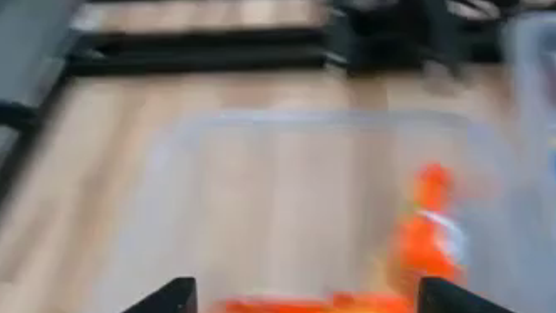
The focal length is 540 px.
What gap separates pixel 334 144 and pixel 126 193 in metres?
0.200

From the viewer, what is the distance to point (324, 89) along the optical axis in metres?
0.592

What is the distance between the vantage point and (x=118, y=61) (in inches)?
24.95

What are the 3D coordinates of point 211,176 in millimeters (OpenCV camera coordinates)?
(-61, 19, 497)

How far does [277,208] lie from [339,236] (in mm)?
61

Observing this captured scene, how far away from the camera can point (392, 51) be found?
1.934ft

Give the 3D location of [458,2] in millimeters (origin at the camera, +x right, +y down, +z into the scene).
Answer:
(106, -90, 332)

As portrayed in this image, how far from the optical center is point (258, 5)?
0.755 meters

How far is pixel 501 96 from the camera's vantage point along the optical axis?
0.566 m

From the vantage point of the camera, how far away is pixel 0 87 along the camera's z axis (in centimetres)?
221.3

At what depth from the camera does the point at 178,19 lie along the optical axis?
73.9 centimetres

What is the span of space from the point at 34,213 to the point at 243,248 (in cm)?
19.7

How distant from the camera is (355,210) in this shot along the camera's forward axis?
17.95 inches

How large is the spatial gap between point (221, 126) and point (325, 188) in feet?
0.452

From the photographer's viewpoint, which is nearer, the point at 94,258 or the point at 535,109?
the point at 535,109

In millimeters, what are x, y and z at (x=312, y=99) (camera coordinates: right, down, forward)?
(35, -58, 580)

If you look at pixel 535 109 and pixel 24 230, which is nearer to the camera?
pixel 535 109

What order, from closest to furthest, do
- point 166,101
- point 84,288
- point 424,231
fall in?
point 424,231
point 84,288
point 166,101

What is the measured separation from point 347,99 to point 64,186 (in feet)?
0.971

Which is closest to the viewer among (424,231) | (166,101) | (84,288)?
(424,231)

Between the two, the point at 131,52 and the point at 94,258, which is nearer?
the point at 94,258

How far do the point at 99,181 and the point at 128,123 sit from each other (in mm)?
89

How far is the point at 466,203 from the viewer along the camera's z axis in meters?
0.456
